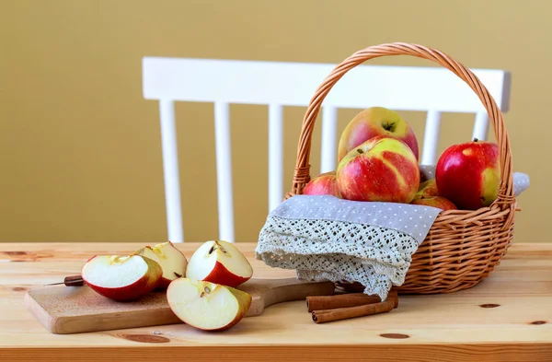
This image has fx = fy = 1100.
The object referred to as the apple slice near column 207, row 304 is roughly 0.069 m long.
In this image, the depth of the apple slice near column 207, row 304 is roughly 0.933 m.
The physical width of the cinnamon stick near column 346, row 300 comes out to 0.012 m.
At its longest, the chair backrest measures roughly 0.450 m.
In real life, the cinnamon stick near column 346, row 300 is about 0.082 m long.
